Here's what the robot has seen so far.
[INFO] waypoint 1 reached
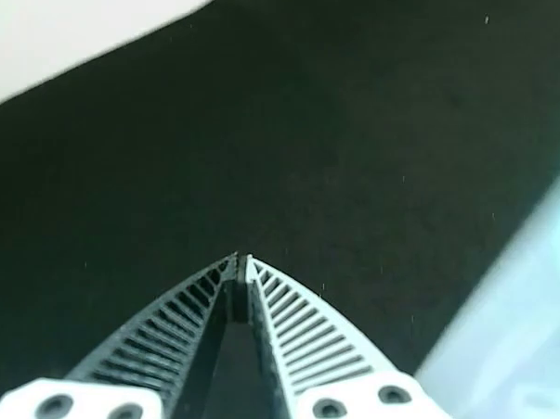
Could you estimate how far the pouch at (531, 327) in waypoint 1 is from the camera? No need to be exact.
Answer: 9 inches
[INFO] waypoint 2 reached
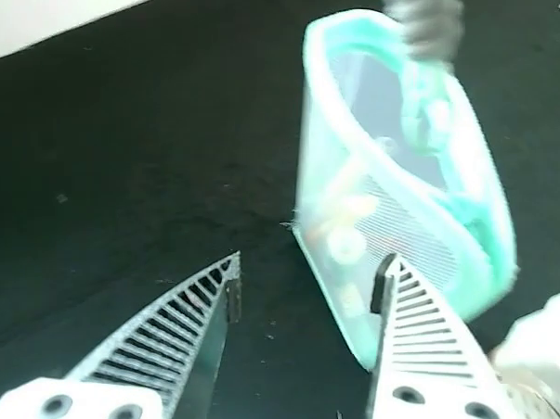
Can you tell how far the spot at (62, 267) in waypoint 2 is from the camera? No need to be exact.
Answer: 13 inches
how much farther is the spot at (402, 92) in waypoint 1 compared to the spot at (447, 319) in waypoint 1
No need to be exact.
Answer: 2 inches
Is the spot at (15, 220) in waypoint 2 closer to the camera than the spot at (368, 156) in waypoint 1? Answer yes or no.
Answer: No
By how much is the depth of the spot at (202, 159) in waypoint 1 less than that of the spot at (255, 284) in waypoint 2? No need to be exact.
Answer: 2 inches
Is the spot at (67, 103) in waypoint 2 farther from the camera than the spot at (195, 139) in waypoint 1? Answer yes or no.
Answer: Yes
